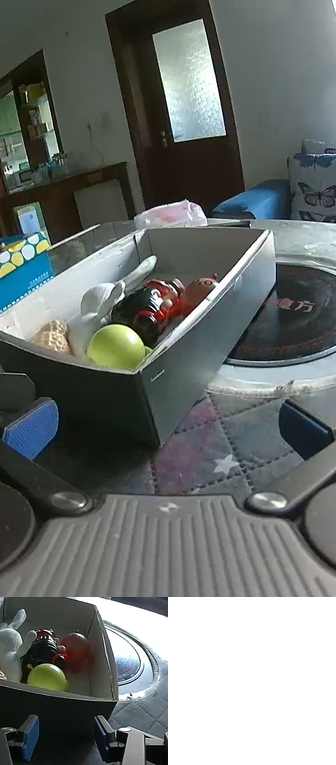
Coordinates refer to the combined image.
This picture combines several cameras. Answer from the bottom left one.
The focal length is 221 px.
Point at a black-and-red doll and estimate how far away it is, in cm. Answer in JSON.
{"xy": [43, 647], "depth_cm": 30.8}
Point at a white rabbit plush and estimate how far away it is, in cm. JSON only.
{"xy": [7, 648], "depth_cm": 30.1}
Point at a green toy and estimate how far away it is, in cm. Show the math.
Location: (48, 678)
Endpoints: (28, 674), (66, 678)
Apparent size = √((66 - 28)² + (678 - 674)²) = 38 px
Physical size ≈ 4.9 cm
Distance = focal length · physical size / apparent size = 221 · 4.9 / 38 = 28.5 cm
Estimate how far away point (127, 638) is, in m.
0.529
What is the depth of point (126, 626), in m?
0.580
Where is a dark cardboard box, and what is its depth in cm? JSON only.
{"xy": [21, 699], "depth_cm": 21.6}
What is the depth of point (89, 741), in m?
0.262
